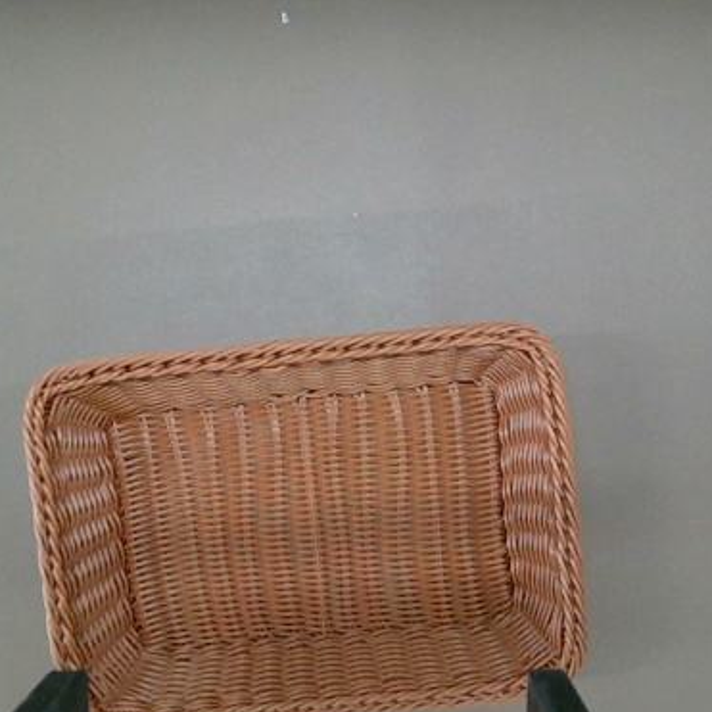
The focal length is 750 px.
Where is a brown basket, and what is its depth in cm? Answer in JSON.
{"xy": [315, 526], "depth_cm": 52.6}
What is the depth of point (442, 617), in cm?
52.9
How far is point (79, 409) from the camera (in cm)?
48.8
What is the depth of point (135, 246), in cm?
52.1
